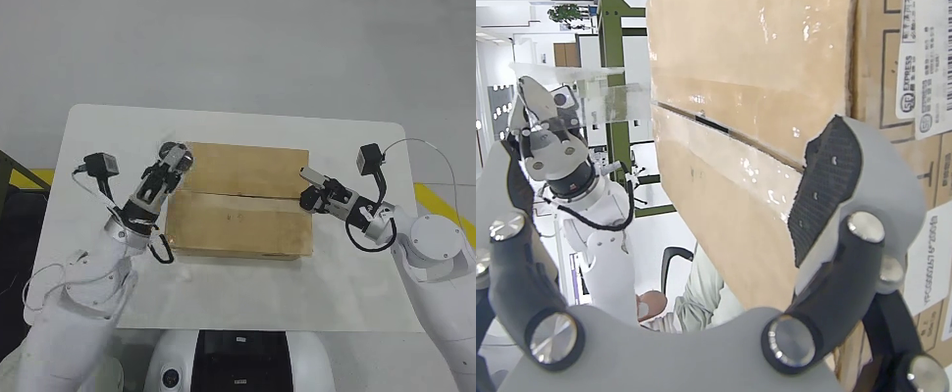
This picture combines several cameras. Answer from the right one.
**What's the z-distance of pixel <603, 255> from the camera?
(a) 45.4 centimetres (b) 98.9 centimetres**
a

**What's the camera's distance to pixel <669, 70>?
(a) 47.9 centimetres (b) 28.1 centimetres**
b

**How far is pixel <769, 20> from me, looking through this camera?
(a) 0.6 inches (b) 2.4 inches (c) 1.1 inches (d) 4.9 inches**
d

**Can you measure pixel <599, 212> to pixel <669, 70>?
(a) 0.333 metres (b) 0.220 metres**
b

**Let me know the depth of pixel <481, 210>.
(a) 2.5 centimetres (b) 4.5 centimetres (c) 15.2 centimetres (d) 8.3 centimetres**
d

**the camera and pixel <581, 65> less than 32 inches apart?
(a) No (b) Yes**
a

